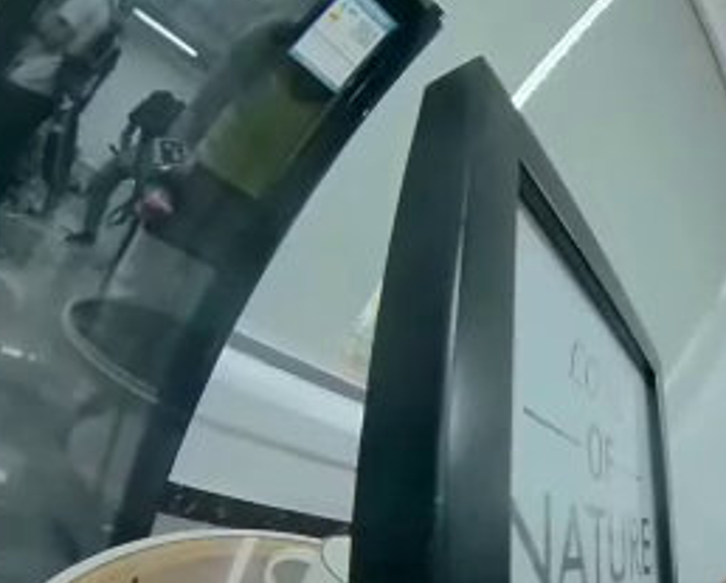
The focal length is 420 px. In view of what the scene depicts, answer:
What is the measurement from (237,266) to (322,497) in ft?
2.86

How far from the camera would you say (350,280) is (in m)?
1.26

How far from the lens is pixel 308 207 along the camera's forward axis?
1185 mm

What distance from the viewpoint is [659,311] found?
5.710 ft

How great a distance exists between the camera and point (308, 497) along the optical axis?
1123 millimetres

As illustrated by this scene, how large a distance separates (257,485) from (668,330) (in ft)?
6.51

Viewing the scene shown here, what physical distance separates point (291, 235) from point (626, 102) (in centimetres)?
126.9

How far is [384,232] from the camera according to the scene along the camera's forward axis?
1260mm

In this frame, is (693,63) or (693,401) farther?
(693,401)

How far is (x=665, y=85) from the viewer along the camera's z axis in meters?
1.44

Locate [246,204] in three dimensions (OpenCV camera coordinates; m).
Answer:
(-0.122, -0.092, 0.482)

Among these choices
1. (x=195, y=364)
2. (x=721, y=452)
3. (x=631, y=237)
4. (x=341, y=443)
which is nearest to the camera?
(x=195, y=364)

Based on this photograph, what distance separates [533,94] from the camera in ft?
4.23

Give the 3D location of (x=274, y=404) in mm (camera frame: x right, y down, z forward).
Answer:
(-220, 259, 1045)

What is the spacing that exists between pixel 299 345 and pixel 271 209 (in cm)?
80.2

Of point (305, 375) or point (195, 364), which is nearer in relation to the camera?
point (195, 364)

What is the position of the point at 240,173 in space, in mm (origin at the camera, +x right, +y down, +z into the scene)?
(-127, -122, 473)

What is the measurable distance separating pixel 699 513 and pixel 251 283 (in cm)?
307.6

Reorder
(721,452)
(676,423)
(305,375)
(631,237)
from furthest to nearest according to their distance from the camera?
(721,452) > (676,423) > (631,237) > (305,375)

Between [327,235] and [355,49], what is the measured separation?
2.451 ft

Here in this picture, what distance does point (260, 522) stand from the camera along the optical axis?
1080mm

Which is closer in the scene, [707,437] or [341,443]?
[341,443]

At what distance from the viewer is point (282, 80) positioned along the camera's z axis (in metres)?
0.47
